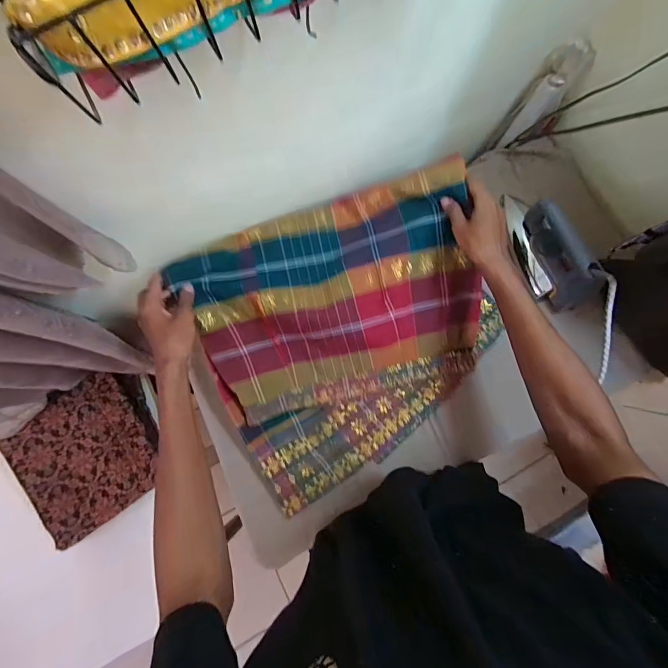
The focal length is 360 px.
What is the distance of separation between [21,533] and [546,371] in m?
1.241

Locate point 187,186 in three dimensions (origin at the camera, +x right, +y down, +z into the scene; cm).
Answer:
(-17.6, -17.9, 42.7)

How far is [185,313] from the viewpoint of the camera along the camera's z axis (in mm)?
496

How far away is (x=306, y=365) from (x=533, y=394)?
31.6 centimetres

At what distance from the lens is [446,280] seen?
1.771ft

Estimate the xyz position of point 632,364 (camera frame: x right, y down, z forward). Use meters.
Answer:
(0.484, 0.048, 0.565)

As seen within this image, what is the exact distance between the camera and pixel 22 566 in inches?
36.77

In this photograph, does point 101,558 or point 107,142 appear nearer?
point 107,142

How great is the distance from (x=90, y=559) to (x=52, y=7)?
1.280m

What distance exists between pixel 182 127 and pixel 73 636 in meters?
1.243

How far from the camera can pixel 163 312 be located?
1.575 ft

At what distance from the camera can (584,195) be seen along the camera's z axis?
25.38 inches

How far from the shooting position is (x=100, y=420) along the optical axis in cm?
69.1

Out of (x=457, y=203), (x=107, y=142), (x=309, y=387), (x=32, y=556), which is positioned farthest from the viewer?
(x=32, y=556)

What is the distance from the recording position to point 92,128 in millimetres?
332

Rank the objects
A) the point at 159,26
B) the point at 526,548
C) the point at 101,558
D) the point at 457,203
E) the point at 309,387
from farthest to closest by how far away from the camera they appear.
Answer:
the point at 101,558
the point at 309,387
the point at 457,203
the point at 526,548
the point at 159,26

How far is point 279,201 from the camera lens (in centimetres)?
49.6

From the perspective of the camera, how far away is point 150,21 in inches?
6.83

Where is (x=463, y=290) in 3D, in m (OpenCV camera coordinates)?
(0.202, -0.069, 0.543)

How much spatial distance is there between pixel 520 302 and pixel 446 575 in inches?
13.69

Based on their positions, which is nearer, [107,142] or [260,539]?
[107,142]

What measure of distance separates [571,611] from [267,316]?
0.508 m

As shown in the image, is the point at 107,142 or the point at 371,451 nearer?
the point at 107,142
